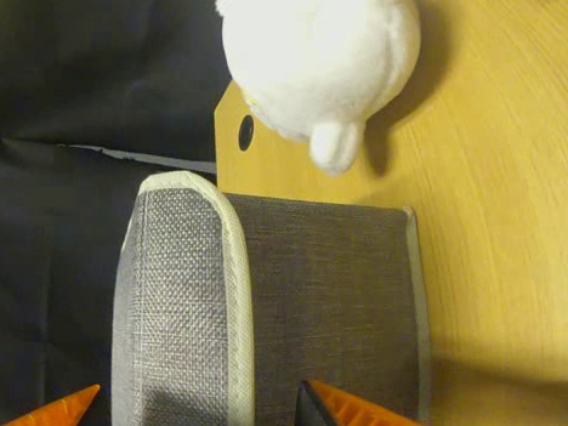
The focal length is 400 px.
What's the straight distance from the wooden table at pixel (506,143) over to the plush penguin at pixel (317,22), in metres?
Roughly 0.155m.
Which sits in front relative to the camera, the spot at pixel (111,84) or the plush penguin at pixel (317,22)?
Looks like the plush penguin at pixel (317,22).
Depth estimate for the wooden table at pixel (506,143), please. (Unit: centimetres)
About 23.1cm.
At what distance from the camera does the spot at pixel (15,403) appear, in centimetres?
Close to 66.0cm.
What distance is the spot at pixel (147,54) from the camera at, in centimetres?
I'd estimate 64.5cm.
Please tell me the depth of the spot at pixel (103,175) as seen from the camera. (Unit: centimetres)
That's 93.4cm.
